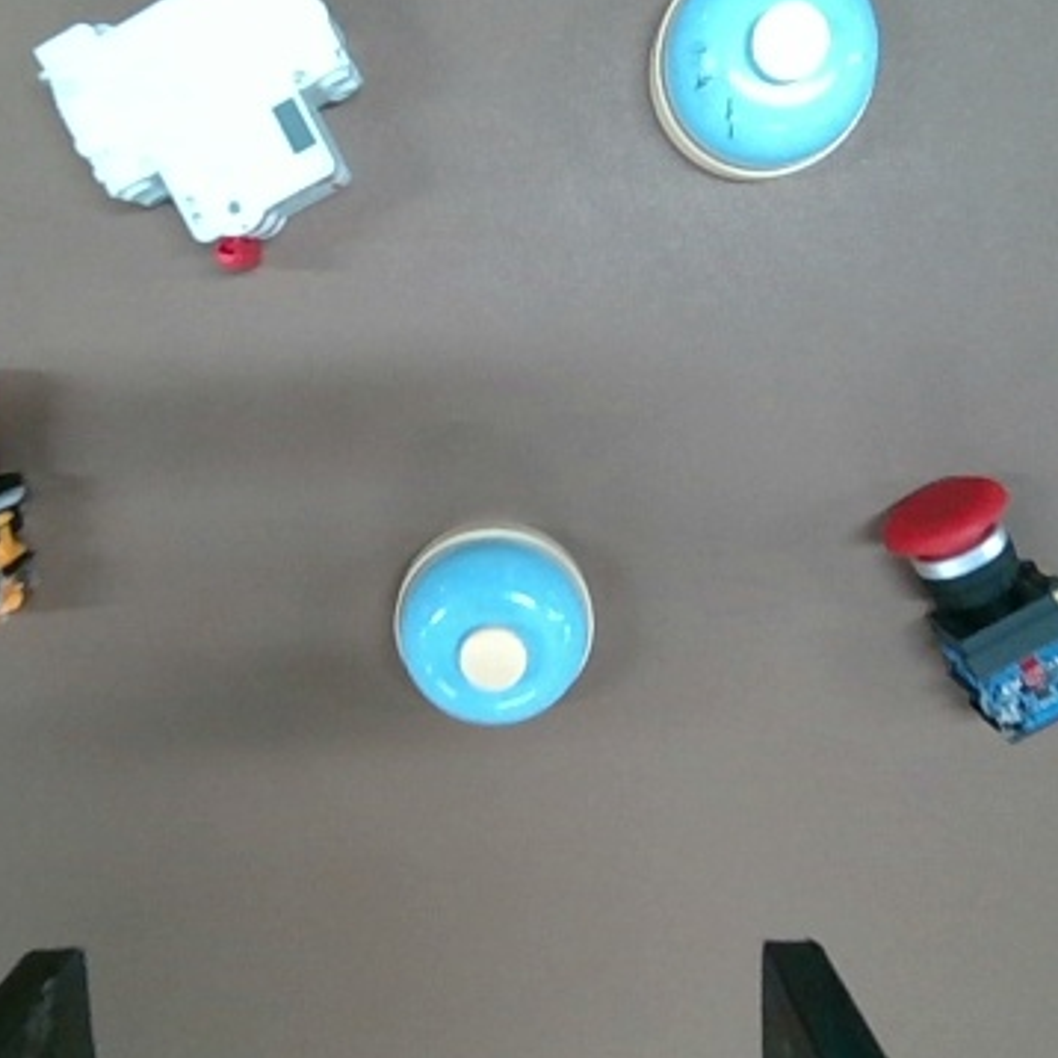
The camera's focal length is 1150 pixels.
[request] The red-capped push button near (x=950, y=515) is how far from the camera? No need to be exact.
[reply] 34 centimeters.
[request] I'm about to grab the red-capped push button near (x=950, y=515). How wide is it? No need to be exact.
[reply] 4 centimeters.
